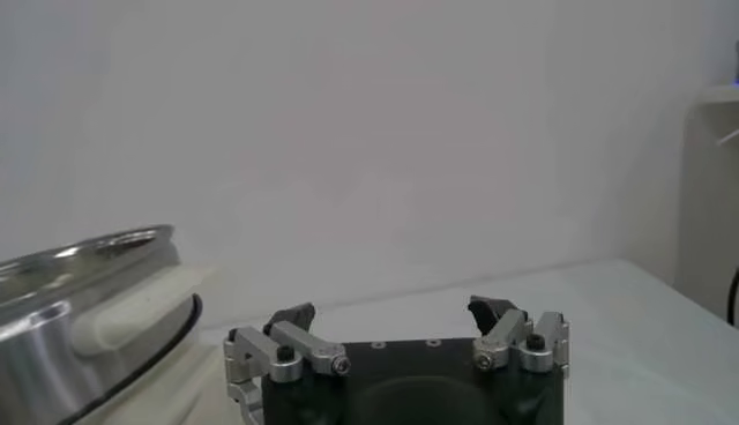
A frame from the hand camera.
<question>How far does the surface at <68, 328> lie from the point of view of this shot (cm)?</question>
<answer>Approximately 21.7 cm.</answer>
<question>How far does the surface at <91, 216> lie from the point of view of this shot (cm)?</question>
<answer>Approximately 63.1 cm.</answer>
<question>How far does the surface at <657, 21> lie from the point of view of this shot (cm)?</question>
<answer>Approximately 47.0 cm.</answer>
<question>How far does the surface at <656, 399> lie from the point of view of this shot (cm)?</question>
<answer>Approximately 30.6 cm.</answer>
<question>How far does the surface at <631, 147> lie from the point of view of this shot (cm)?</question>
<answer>Approximately 51.8 cm.</answer>
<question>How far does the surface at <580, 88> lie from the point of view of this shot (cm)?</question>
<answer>Approximately 50.2 cm.</answer>
